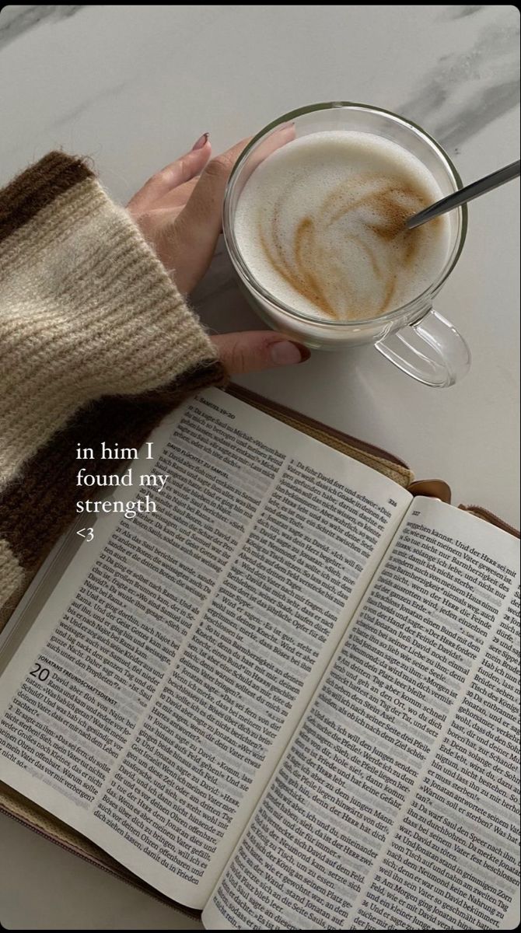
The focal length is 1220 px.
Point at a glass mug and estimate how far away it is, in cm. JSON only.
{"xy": [396, 326], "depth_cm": 50.5}
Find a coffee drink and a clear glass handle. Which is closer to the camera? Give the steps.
Coffee drink: at (340, 225), depth ≈ 48.4 cm
Clear glass handle: at (428, 351), depth ≈ 53.3 cm
Depths: 48.4 < 53.3
Closer to the camera: coffee drink
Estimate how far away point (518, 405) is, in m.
0.563
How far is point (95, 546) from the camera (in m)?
0.541
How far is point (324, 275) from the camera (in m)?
0.486
